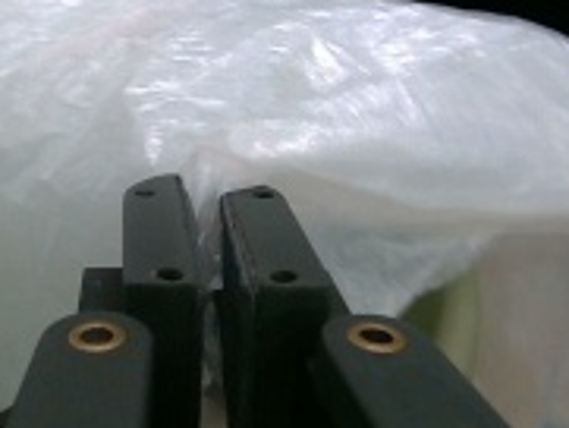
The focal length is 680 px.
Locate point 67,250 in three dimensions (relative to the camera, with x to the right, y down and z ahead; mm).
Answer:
(-48, 8, 144)

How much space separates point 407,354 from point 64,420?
36 mm

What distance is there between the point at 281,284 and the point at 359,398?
2.0cm

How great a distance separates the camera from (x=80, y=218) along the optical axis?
14.3 cm

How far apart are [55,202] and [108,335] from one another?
0.269ft

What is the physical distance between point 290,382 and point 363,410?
0.02 m

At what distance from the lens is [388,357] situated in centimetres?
7.3

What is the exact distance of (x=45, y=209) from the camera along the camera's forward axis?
14.7 centimetres

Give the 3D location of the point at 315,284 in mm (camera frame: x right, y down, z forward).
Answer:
(3, 9, 84)

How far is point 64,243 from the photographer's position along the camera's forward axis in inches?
5.70

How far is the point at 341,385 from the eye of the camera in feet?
0.23

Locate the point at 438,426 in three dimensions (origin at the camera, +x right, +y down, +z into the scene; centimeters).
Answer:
(1.4, 1.9, 6.4)

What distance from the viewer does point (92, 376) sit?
0.06 meters

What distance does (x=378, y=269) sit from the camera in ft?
0.50

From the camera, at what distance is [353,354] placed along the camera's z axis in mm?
73

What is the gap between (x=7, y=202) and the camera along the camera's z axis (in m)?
0.15
